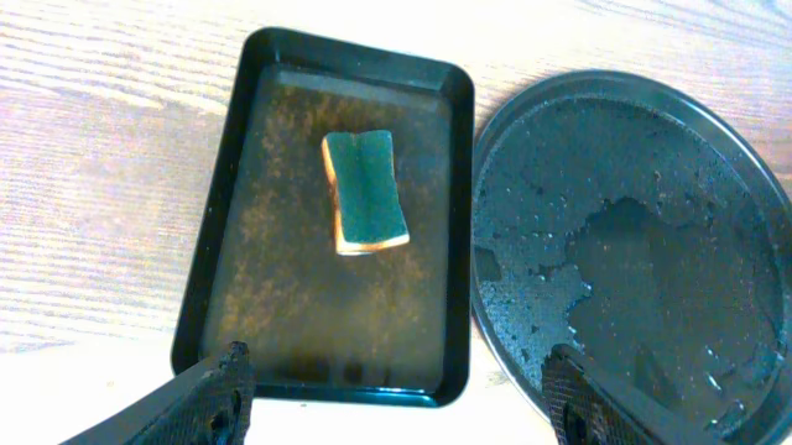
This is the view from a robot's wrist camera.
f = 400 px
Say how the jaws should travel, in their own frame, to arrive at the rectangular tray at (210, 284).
Left: 0.132 m, down: 0.091 m, forward: 0.163 m
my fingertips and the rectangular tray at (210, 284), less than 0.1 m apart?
No
